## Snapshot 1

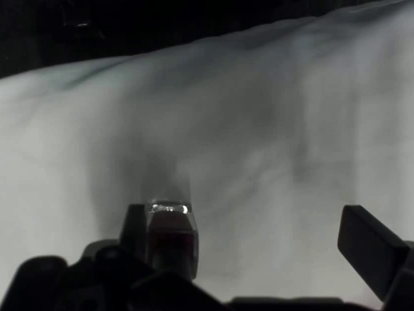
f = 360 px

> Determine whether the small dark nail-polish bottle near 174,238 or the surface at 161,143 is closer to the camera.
small dark nail-polish bottle near 174,238
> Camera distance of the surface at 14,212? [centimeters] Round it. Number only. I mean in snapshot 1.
21
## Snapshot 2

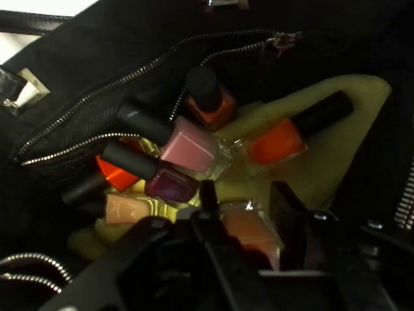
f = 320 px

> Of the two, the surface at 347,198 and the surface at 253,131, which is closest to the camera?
surface at 347,198
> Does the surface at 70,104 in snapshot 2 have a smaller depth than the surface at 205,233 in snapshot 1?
Yes
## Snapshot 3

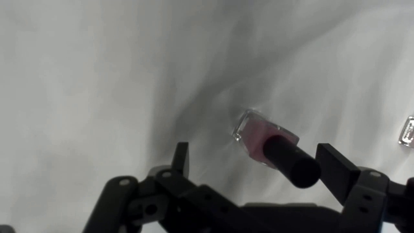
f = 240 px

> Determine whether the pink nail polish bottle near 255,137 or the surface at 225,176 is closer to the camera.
pink nail polish bottle near 255,137
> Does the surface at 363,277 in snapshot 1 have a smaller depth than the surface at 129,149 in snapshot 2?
Yes
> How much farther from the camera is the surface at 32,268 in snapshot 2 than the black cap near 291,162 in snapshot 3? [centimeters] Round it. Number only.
4
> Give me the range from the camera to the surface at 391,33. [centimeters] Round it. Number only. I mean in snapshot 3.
19
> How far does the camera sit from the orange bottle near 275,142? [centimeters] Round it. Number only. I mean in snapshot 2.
21
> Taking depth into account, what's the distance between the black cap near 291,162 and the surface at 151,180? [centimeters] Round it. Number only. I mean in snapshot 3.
7
